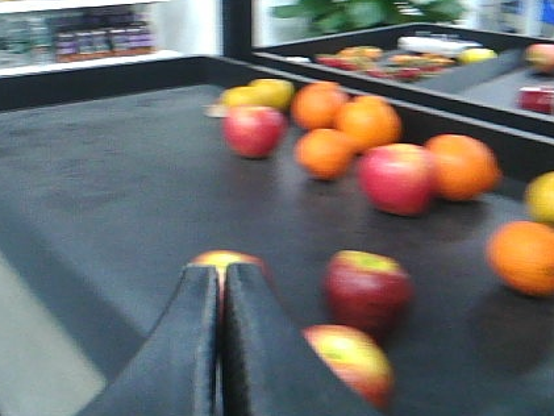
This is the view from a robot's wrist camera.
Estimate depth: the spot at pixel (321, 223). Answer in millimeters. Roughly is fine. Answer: 860 millimetres
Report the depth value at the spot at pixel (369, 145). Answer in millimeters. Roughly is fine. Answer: 1080 millimetres
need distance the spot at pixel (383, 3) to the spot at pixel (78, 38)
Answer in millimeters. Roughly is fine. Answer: 1427 millimetres
